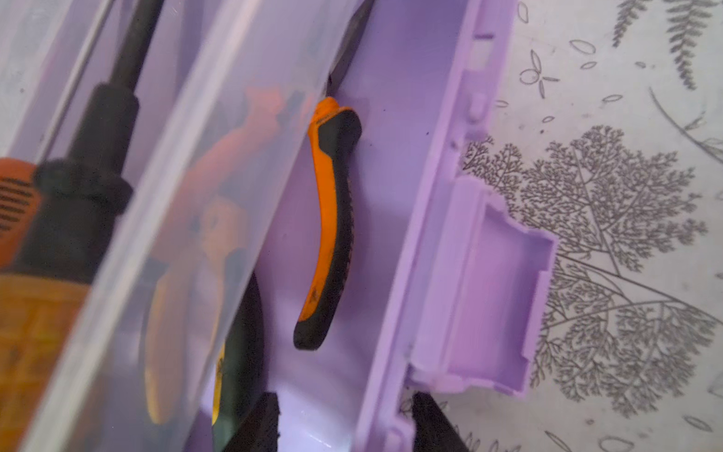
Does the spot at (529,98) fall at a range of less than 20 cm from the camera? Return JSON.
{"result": true}

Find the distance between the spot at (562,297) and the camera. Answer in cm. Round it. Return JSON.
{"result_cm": 11}

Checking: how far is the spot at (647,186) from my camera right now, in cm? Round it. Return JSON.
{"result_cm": 11}

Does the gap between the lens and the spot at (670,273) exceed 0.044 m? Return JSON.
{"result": true}

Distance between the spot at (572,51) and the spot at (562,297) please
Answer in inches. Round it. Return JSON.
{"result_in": 4}

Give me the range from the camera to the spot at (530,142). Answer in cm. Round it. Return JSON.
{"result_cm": 13}

